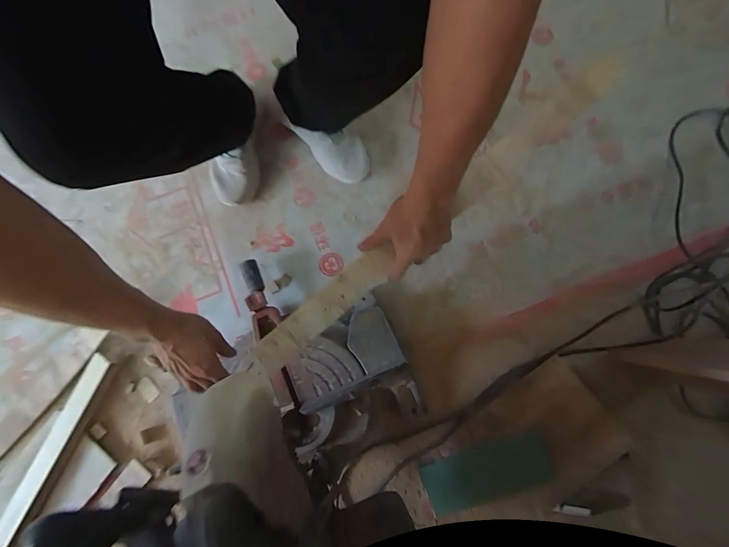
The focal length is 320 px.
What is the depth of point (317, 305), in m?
0.49
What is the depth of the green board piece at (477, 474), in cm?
63.8
